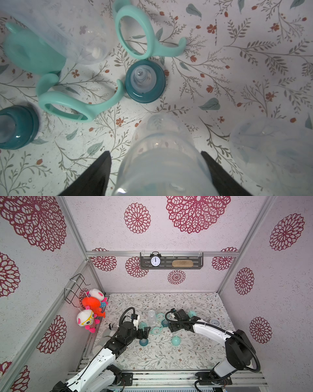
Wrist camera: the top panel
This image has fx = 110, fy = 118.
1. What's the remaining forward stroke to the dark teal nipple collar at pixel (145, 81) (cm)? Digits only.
9.3
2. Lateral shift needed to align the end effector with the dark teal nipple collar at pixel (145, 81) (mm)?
left 16
